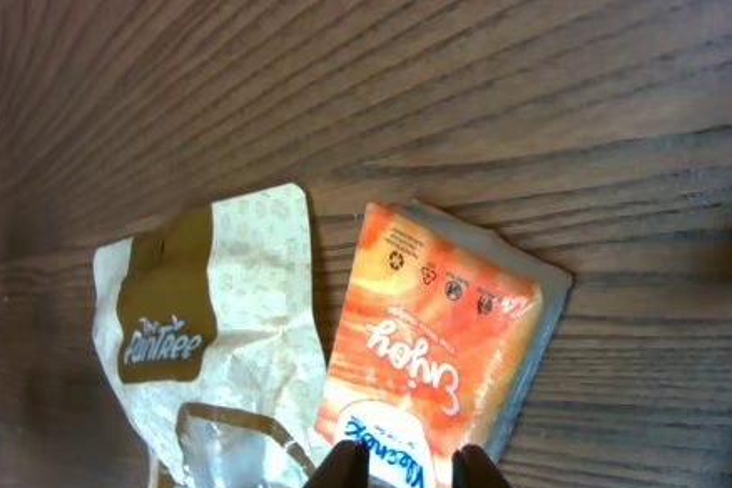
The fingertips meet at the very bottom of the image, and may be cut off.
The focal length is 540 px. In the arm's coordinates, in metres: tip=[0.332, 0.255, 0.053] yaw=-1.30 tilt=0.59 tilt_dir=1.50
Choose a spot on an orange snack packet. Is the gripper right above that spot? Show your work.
Orange snack packet: pixel (447, 313)
Spot straight below the gripper: (498, 393)
Gap right in the image ≈ -0.014 m
Gap up in the image ≈ 0.017 m
Image right, in the arm's axes = (cos(yaw), sin(yaw)) = (cos(-1.30), sin(-1.30)) = (0.267, -0.964)
Image up, in the arm's axes = (-sin(yaw), cos(yaw)) = (0.964, 0.267)
Move = gap right × image right + gap up × image up = -0.014 × (0.267, -0.964) + 0.017 × (0.964, 0.267) = (0.013, 0.018) m
New position = tip + move = (0.332, 0.255) + (0.013, 0.018) = (0.345, 0.273) m
Length of the move = √(0.013² + 0.018²) = 0.022 m
Lined up (within 0.02 m)? 0.022 ≥ 0.02, so no
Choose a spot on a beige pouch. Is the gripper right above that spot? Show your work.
Beige pouch: pixel (209, 351)
Spot straight below the gripper: (498, 393)
Gap right in the image ≈ -0.112 m
Gap up in the image ≈ -0.017 m, ignoring height (the point only appears above the landing spot because of the viewpoint)
Image right, in the arm's axes = (cos(yaw), sin(yaw)) = (cos(-1.30), sin(-1.30)) = (0.267, -0.964)
Image up, in the arm's axes = (-sin(yaw), cos(yaw)) = (0.964, 0.267)
Move = gap right × image right + gap up × image up = -0.112 × (0.267, -0.964) + (-0.017) × (0.964, 0.267) = (-0.046, 0.103) m
New position = tip + move = (0.332, 0.255) + (-0.046, 0.103) = (0.286, 0.358) m
Length of the move = √((-0.046)² + 0.103²) = 0.113 m
Lined up (within 0.02 m)? 0.113 ≥ 0.02, so no
